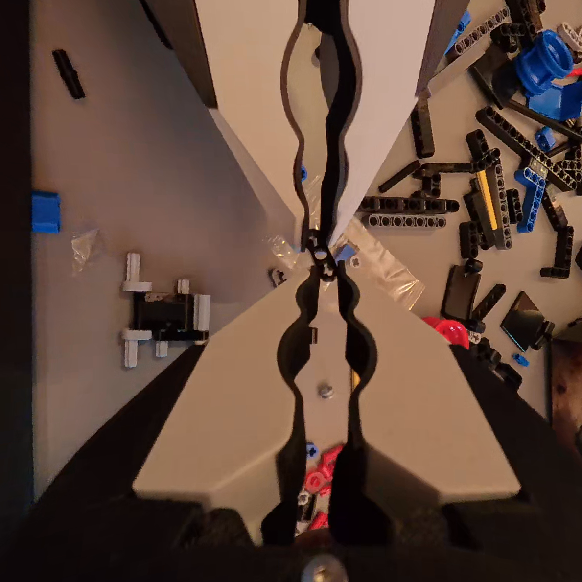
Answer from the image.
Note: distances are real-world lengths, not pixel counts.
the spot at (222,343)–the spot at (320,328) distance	0.121 meters
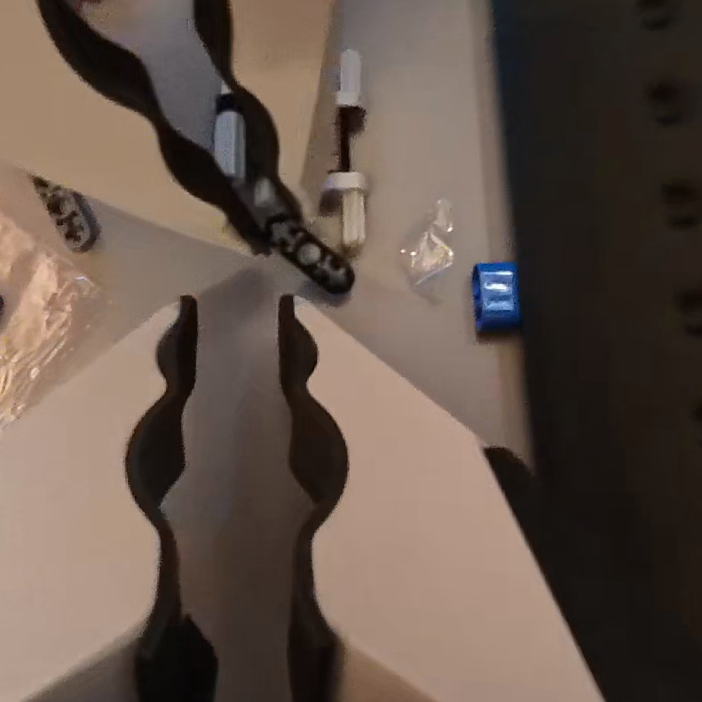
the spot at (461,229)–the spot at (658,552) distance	0.078 meters
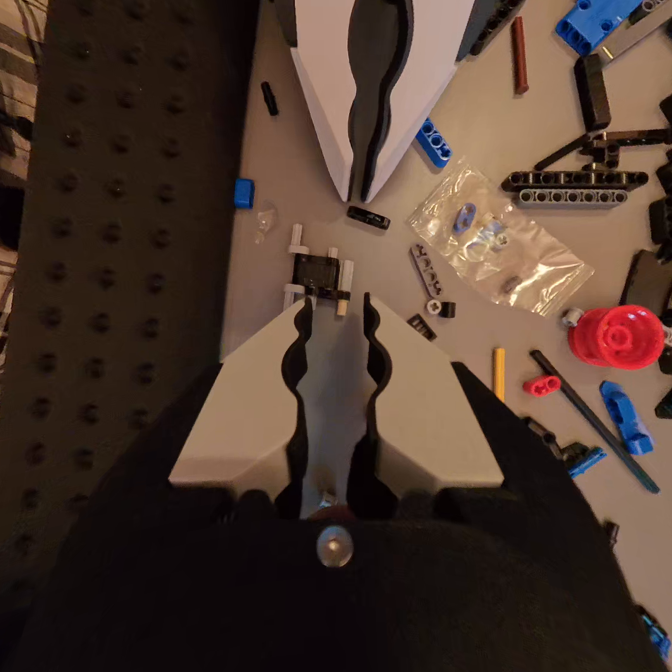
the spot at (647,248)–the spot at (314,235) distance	0.180 meters
